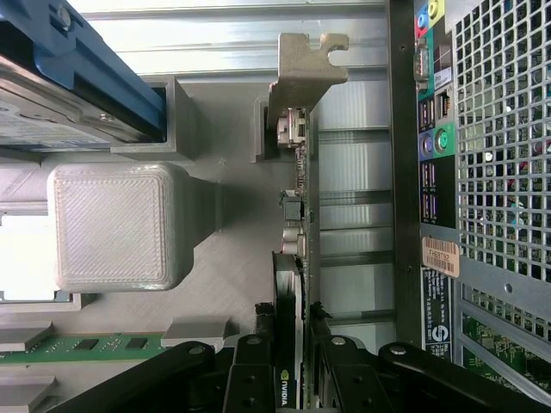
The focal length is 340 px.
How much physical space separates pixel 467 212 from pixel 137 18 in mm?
221

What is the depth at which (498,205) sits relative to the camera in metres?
0.138

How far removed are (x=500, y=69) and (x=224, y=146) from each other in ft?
0.475

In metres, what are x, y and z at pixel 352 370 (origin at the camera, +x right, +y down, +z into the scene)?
(0.020, 0.041, 0.087)

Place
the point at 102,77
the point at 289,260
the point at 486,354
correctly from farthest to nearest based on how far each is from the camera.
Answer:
the point at 486,354 > the point at 289,260 > the point at 102,77

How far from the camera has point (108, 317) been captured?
212mm

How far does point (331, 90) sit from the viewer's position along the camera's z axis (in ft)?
0.706

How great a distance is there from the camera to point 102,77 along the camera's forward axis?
0.357 ft

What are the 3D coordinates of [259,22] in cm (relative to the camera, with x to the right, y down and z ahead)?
(-1.0, -11.9, 21.2)

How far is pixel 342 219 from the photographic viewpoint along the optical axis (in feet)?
0.722

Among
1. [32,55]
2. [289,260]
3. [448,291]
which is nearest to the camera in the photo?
[32,55]

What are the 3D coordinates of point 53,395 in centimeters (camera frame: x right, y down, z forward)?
(-13.9, 11.6, 21.1)

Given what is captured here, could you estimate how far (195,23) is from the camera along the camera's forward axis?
0.694 feet

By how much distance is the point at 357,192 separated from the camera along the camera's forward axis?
219 mm

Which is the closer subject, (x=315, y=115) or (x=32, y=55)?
(x=32, y=55)

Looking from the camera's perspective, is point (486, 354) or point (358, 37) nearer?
point (486, 354)

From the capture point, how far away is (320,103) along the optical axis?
8.48 inches

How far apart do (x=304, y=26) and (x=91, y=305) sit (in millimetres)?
222

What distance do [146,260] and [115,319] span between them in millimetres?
168

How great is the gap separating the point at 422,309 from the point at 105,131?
200 millimetres

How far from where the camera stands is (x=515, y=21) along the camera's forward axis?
0.124 m

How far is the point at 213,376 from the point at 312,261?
0.425 ft
